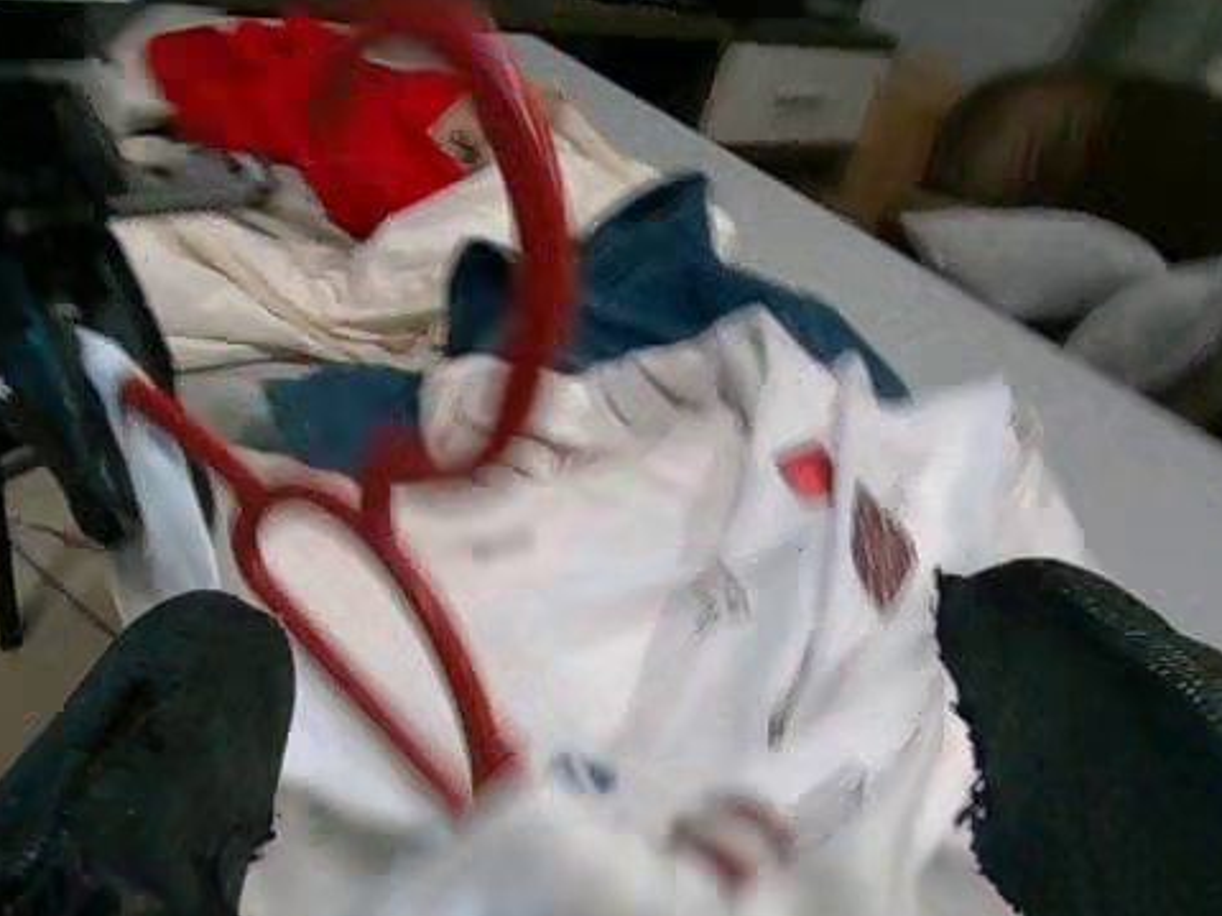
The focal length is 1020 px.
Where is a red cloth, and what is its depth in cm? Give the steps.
Position in the image: (238, 82)
Edges: (150, 56), (459, 176)
Span in pixels = √((459 - 150)² + (176 - 56)²) = 331 px
Real span ≈ 20.9 cm
Depth = focal length × real span / span in pixels = 1020 × 20.9 / 331 = 64.4 cm
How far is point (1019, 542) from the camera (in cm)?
50.1
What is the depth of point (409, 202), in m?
0.616
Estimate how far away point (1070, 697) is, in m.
0.082
